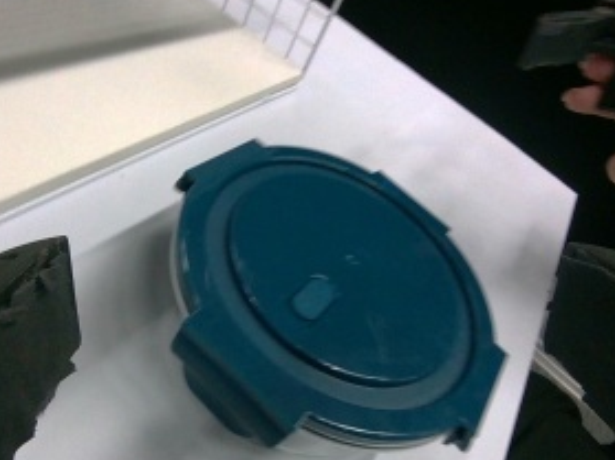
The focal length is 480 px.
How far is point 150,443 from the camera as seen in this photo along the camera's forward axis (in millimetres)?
187

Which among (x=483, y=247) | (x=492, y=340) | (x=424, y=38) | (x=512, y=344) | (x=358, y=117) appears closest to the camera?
(x=492, y=340)

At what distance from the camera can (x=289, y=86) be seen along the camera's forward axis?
418 millimetres

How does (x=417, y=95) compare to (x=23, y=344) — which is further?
(x=417, y=95)

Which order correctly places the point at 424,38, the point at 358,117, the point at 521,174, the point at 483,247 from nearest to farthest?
the point at 483,247 → the point at 358,117 → the point at 521,174 → the point at 424,38

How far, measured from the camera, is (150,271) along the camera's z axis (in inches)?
9.44

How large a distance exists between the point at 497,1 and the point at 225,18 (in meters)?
0.427

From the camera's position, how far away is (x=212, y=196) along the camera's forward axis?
0.644 feet

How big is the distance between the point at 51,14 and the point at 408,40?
570mm

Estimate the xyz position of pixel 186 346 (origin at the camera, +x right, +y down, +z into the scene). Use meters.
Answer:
(-0.040, 0.038, 0.153)

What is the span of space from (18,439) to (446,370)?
0.528ft

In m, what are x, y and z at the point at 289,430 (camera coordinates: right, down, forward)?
(-0.006, 0.062, 0.145)

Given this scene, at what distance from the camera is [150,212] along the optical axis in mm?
265

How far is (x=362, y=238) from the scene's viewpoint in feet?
0.715

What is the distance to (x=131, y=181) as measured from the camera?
0.898ft

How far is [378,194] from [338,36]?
360 millimetres

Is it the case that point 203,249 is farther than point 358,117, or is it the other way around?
point 358,117

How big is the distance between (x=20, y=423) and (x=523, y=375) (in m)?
0.310

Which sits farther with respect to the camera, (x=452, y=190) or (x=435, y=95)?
(x=435, y=95)

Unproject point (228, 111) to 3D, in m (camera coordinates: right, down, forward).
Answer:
(-0.059, -0.087, 0.348)

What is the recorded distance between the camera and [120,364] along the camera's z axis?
202 millimetres

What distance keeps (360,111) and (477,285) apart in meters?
0.262

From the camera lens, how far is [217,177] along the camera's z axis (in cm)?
20.5
